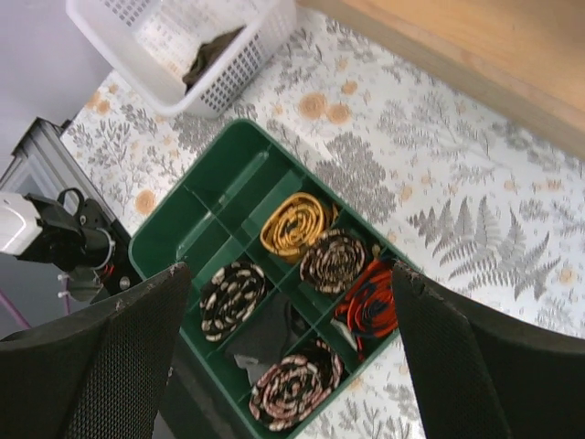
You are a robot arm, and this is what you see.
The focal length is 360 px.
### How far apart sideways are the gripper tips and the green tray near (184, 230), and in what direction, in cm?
15.6 to the left

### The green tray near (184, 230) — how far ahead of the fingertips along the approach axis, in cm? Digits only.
24.2

